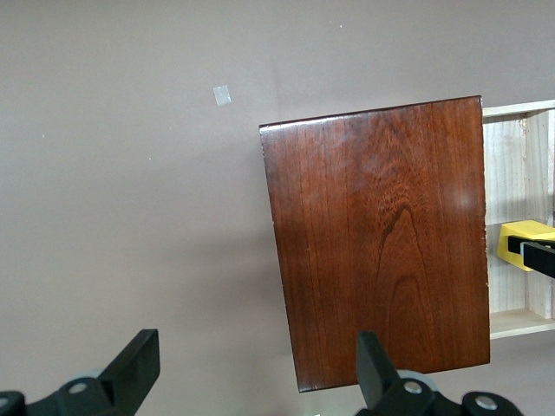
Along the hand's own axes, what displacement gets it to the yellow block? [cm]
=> 34 right, 1 up, 28 forward
